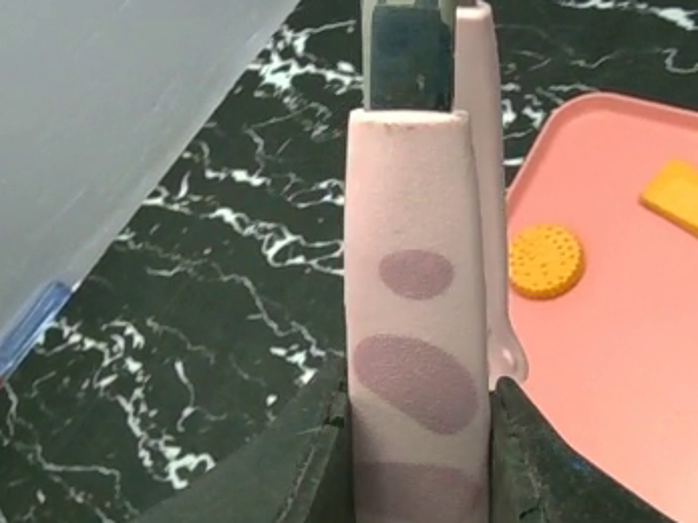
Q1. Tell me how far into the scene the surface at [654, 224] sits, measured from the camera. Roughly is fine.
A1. 0.51 m.

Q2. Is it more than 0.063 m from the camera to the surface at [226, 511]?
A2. Yep.

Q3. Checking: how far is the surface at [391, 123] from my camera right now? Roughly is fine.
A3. 0.11 m.

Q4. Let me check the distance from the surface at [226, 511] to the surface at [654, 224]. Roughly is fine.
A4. 0.47 m.

